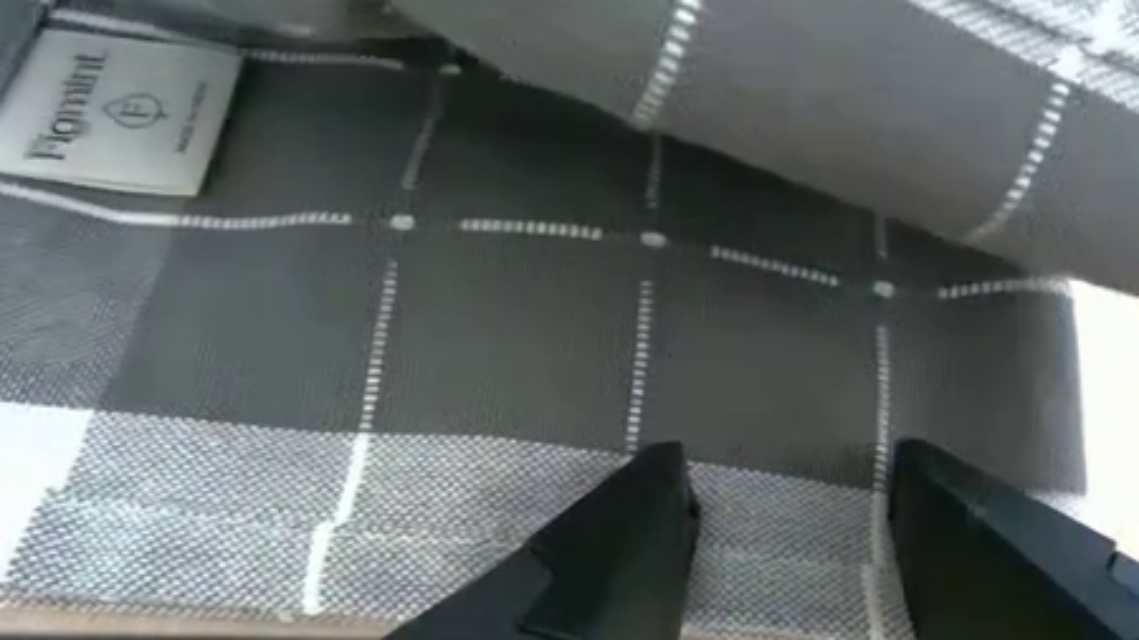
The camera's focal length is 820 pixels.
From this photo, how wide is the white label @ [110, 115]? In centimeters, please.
Approx. 3.1cm
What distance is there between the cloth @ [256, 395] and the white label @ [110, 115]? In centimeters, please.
Approx. 5.0cm
